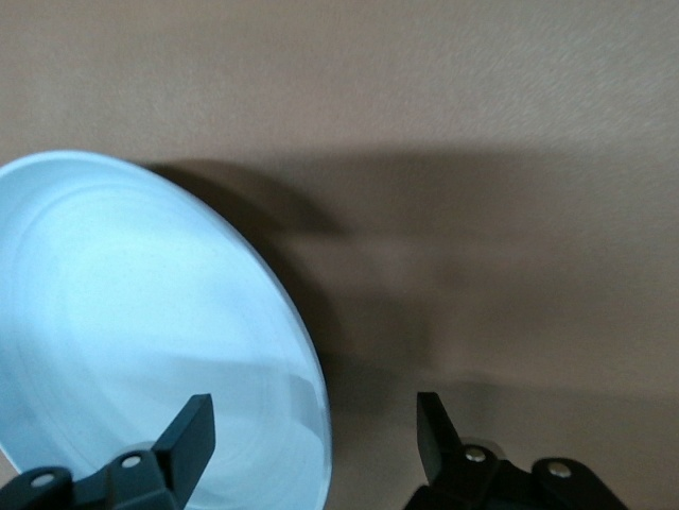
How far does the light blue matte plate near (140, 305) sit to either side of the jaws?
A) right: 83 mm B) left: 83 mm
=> B)
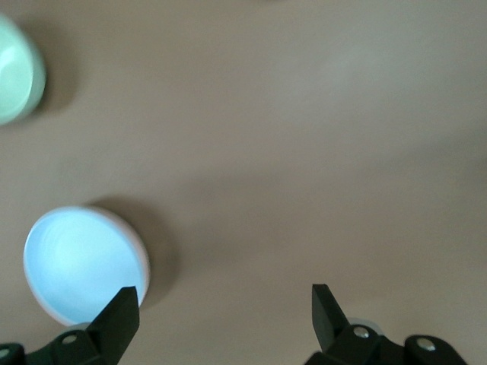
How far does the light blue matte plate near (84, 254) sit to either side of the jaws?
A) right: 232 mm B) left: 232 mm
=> B)
